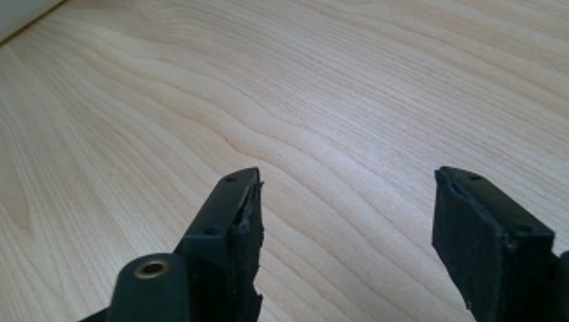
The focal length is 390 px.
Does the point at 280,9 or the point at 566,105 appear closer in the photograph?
the point at 566,105

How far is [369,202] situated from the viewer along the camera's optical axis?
0.552 ft

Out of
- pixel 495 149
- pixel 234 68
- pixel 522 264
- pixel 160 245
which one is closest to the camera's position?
pixel 522 264

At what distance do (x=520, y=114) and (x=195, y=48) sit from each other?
0.658ft

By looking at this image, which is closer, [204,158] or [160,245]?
[160,245]

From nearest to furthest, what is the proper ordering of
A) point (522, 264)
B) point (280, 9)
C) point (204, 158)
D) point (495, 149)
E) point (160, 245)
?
point (522, 264), point (495, 149), point (160, 245), point (204, 158), point (280, 9)

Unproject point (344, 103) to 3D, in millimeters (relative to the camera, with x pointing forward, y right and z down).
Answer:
(203, 32, -30)

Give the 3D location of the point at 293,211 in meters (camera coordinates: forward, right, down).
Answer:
(0.176, 0.004, 0.023)

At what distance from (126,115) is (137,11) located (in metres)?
0.11

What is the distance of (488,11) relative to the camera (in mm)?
210

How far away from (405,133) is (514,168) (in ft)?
0.17

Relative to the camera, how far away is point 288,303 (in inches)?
6.07

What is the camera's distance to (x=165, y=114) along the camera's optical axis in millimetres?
237

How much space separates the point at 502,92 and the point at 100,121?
9.13 inches

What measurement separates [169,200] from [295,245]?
7.3 cm

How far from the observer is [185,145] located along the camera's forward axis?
0.715 ft

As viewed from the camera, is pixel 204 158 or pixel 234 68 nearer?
pixel 204 158

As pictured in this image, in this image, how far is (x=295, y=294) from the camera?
156mm

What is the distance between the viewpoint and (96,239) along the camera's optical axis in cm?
20.0

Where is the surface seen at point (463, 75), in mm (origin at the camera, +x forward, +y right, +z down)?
(192, 92, -44)

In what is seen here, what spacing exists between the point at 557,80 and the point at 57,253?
261mm

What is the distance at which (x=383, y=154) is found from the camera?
0.18m

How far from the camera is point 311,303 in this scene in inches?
5.97
